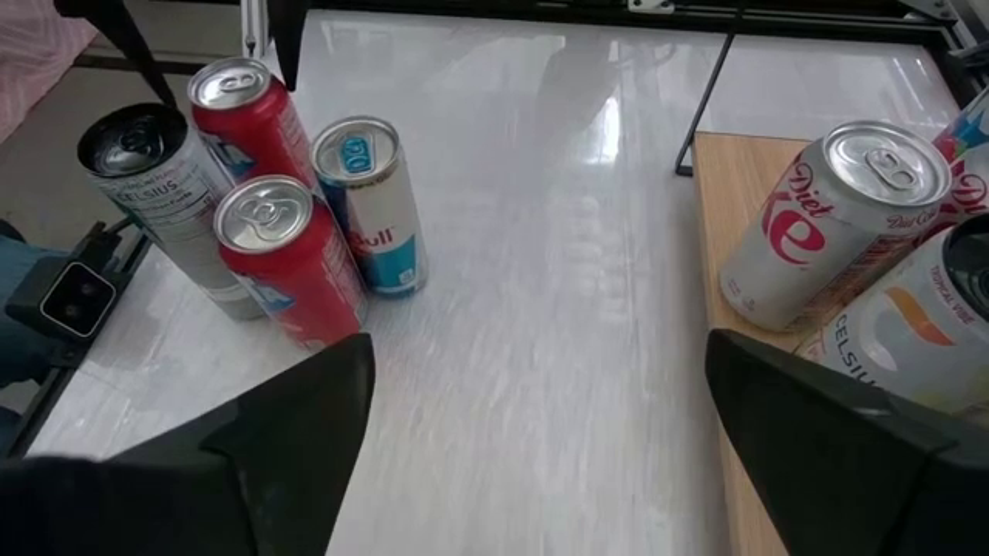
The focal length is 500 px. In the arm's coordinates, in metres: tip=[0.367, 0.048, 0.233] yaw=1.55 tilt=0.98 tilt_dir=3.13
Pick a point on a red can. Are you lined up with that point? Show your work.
Red can: pixel (283, 246)
Going straight down, the gripper lands at: (521, 535)
Error right in the picture: about -0.122 m
Error up in the picture: about 0.117 m
Picture right, in the arm's axes = (cos(yaw), sin(yaw)) = (cos(1.55), sin(1.55)) = (0.021, 1.000)
Picture up, in the arm's axes = (-sin(yaw), cos(yaw)) = (-1.000, 0.021)
Move = error right * picture right + error up * picture up = -0.122 * (0.021, 1.000) + 0.117 * (-1.000, 0.021) = (-0.120, -0.120) m
Goal = tip + move = (0.367, 0.048) + (-0.120, -0.120) = (0.247, -0.072) m
Length of the move = sqrt((-0.120)^2 + (-0.120)^2) = 0.170 m
Lined up (within 0.02 m)? 0.170 >= 0.02, so no
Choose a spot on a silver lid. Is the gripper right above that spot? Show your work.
Silver lid: pixel (884, 161)
Going straight down, the gripper lands at: (521, 535)
Error right in the picture: about 0.168 m
Error up in the picture: about 0.129 m
Picture right, in the arm's axes = (cos(yaw), sin(yaw)) = (cos(1.55), sin(1.55)) = (0.021, 1.000)
Picture up, in the arm's axes = (-sin(yaw), cos(yaw)) = (-1.000, 0.021)
Move = error right * picture right + error up * picture up = 0.168 * (0.021, 1.000) + 0.129 * (-1.000, 0.021) = (-0.125, 0.171) m
Goal = tip + move = (0.367, 0.048) + (-0.125, 0.171) = (0.242, 0.219) m
Length of the move = sqrt((-0.125)^2 + 0.171^2) = 0.212 m
Lined up (within 0.02 m)? 0.212 >= 0.02, so no
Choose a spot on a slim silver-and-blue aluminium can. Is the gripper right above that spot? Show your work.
Slim silver-and-blue aluminium can: pixel (359, 159)
Going straight down, the gripper lands at: (521, 535)
Error right in the picture: about -0.086 m
Error up in the picture: about 0.167 m
Picture right, in the arm's axes = (cos(yaw), sin(yaw)) = (cos(1.55), sin(1.55)) = (0.021, 1.000)
Picture up, in the arm's axes = (-sin(yaw), cos(yaw)) = (-1.000, 0.021)
Move = error right * picture right + error up * picture up = -0.086 * (0.021, 1.000) + 0.167 * (-1.000, 0.021) = (-0.169, -0.082) m
Goal = tip + move = (0.367, 0.048) + (-0.169, -0.082) = (0.198, -0.034) m
Length of the move = sqrt((-0.169)^2 + (-0.082)^2) = 0.188 m
Lined up (within 0.02 m)? 0.188 >= 0.02, so no
